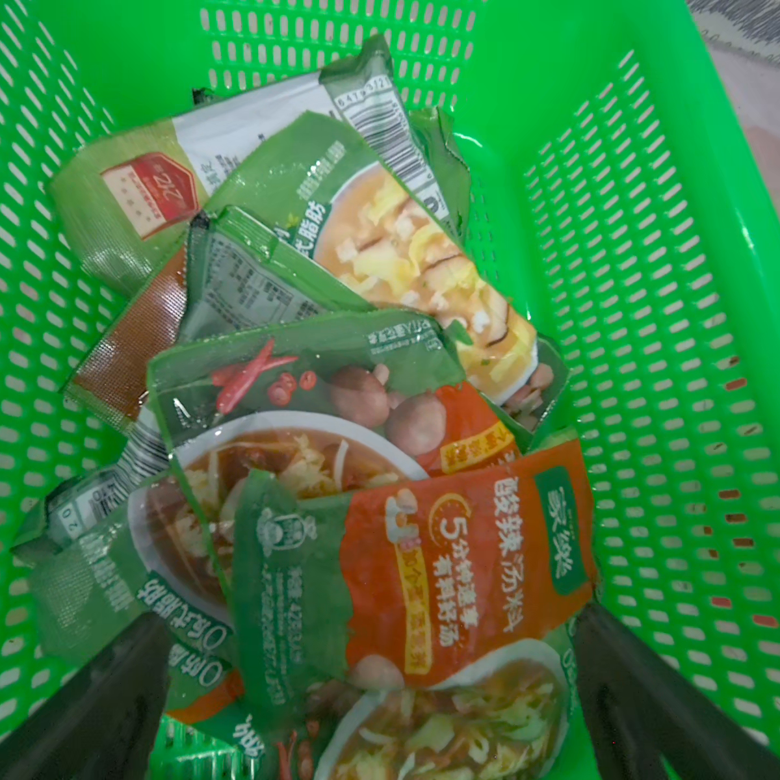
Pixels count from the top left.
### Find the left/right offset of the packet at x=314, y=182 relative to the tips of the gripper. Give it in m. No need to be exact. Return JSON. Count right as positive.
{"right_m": -0.02}

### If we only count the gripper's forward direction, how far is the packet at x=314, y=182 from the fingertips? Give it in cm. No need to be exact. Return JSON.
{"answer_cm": 10}

